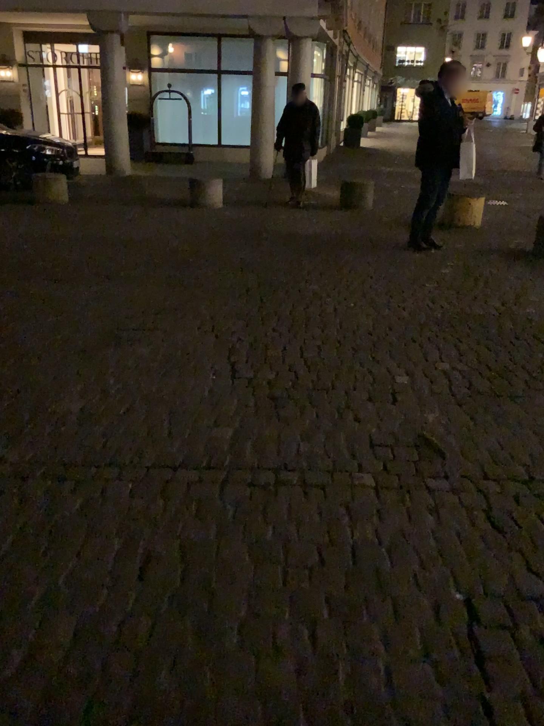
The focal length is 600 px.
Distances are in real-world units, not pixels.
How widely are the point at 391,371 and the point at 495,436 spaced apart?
2.43 feet

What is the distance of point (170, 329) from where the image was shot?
3703mm

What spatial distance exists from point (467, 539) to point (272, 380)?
1.36m

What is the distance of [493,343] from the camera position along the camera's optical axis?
362 centimetres

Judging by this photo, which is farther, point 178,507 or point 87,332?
point 87,332

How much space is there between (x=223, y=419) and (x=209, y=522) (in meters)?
0.72

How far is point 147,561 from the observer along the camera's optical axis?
178cm

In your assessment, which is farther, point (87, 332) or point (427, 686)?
point (87, 332)

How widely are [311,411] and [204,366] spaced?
28.6 inches

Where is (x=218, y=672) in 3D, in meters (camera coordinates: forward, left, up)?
(1.43, 0.13, -0.75)

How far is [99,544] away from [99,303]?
258 centimetres

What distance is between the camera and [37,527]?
6.24ft

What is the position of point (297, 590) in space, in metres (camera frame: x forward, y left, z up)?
(1.69, -0.07, -0.66)

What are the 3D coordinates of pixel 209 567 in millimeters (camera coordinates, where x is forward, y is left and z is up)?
(1768, 180, -622)

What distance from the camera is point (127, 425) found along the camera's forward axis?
2.55 m

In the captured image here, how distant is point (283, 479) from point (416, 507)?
1.58ft

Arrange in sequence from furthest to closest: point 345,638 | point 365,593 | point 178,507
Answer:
1. point 178,507
2. point 365,593
3. point 345,638

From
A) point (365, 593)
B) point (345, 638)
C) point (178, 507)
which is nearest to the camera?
point (345, 638)

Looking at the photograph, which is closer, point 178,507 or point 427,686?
point 427,686

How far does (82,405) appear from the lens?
8.87ft

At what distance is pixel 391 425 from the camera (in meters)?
2.64

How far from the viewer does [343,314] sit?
4074 mm

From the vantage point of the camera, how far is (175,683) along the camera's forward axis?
1399 millimetres
